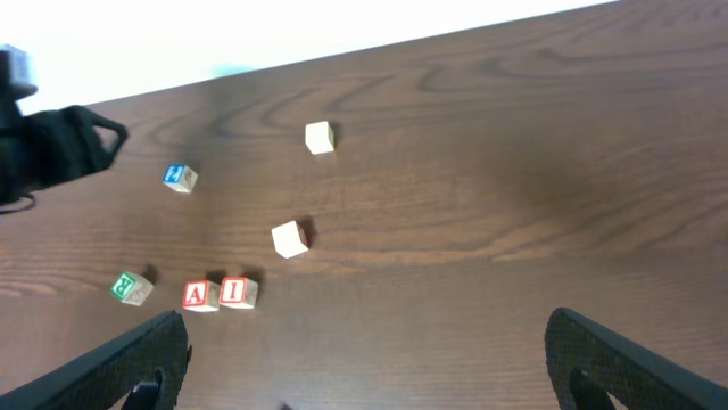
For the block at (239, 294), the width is 1.6 inches.
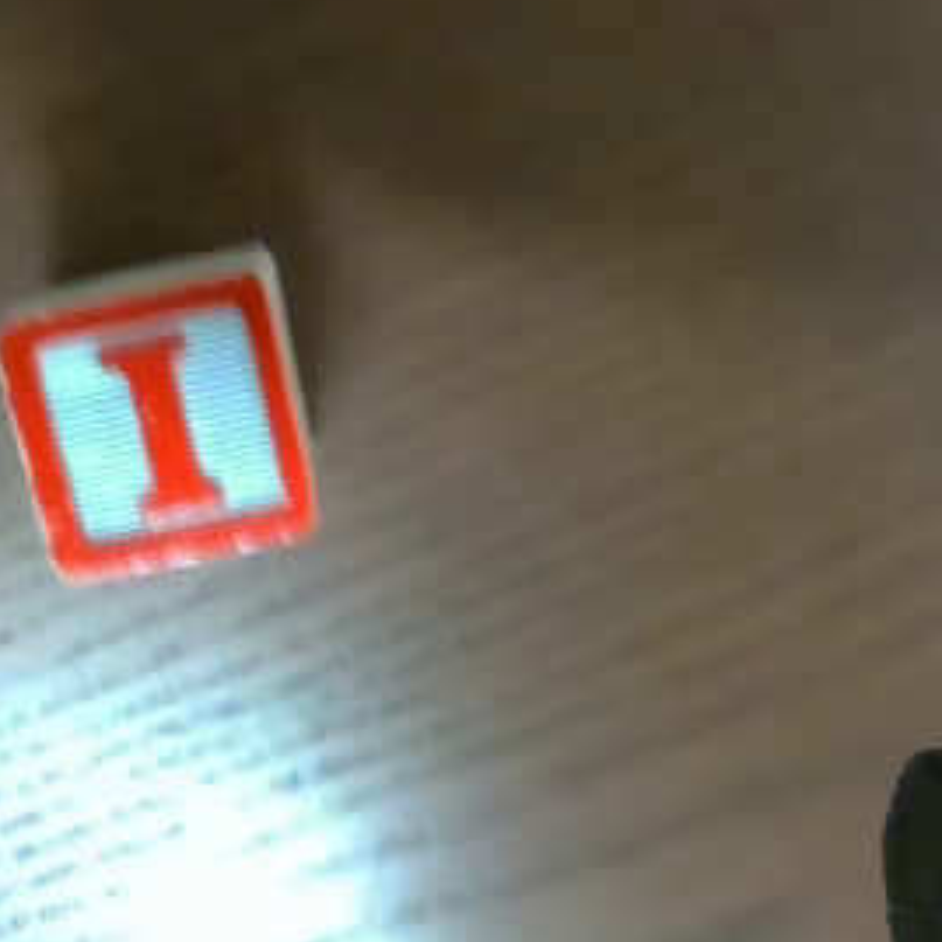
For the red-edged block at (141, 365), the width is 1.1 inches.
